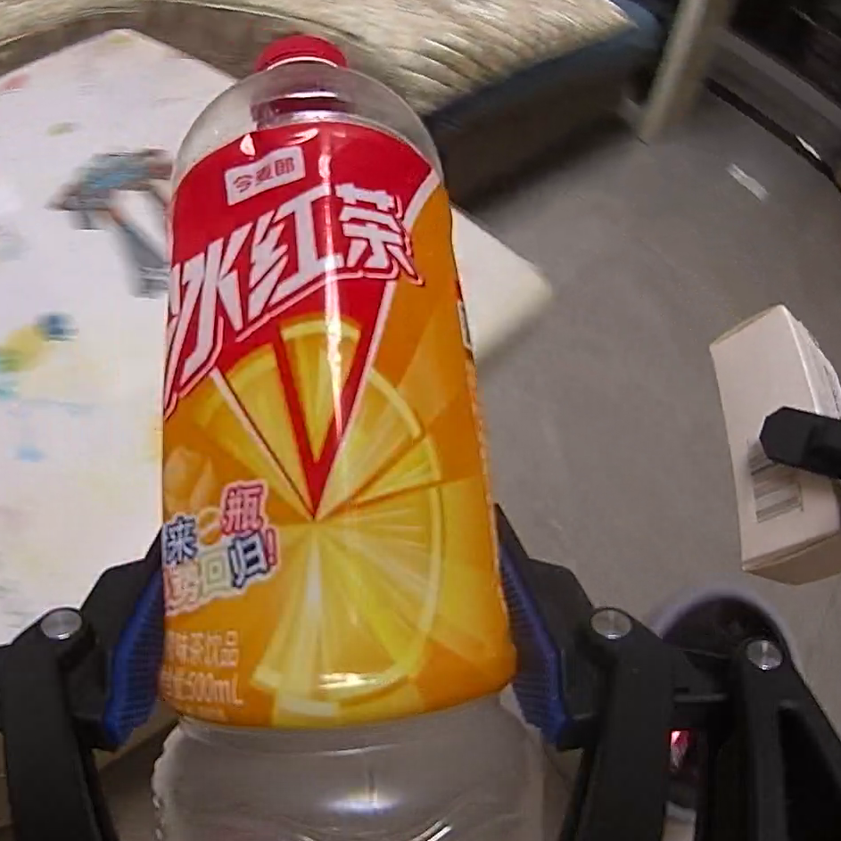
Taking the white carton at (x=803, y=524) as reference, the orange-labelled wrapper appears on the left side in the photo.
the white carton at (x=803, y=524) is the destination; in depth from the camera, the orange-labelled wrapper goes farther
